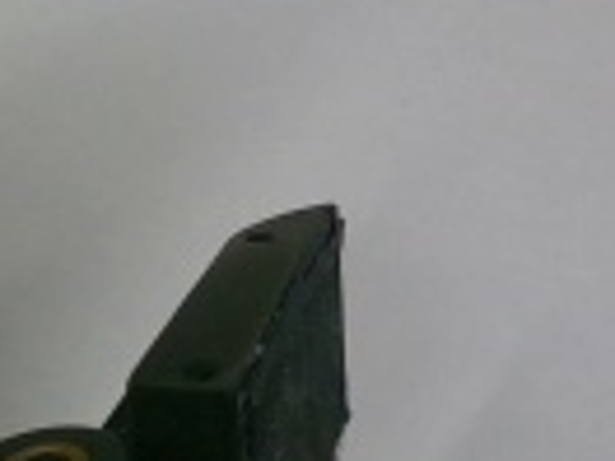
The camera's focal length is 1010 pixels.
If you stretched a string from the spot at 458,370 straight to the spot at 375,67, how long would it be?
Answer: approximately 7.1 centimetres
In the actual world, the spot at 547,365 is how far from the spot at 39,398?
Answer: approximately 9.0 centimetres
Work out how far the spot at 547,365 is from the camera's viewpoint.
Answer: approximately 18.8 centimetres
